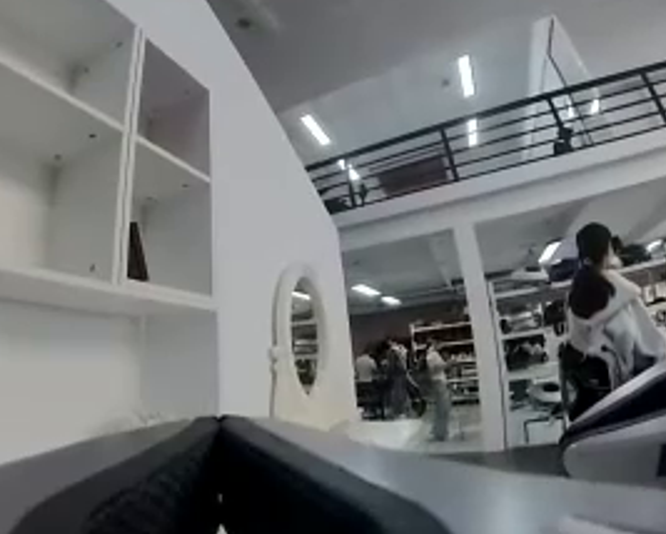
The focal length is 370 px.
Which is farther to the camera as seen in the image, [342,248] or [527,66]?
[527,66]

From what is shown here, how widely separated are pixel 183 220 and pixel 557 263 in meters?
4.573

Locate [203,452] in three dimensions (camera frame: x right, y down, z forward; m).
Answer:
(-0.034, 0.054, 0.098)

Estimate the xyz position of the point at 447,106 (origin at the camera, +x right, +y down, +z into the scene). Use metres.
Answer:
(1.950, -2.540, 5.957)

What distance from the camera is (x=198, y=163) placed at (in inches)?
35.16

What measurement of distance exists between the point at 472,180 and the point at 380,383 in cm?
289.8

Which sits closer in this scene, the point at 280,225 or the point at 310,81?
the point at 280,225

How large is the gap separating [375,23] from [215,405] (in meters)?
5.768

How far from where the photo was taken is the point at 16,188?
57.4 centimetres

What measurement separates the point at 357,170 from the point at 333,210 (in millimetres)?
652

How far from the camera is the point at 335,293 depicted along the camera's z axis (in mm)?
2445

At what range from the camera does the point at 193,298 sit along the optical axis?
740 millimetres

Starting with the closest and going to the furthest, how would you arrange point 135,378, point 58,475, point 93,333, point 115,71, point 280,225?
point 58,475 → point 115,71 → point 93,333 → point 135,378 → point 280,225

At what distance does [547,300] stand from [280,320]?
366.6cm

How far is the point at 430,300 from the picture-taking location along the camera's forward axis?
7511mm

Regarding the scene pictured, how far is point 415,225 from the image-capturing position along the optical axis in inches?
179.09

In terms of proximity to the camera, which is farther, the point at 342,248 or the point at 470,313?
the point at 342,248

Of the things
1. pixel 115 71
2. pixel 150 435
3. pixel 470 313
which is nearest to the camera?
pixel 150 435

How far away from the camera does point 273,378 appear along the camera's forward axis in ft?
4.967

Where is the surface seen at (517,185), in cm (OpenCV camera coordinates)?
(210.5, -86.6, 423.8)

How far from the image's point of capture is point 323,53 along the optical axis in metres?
5.272

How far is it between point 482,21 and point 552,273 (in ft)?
11.876

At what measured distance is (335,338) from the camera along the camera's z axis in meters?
2.192
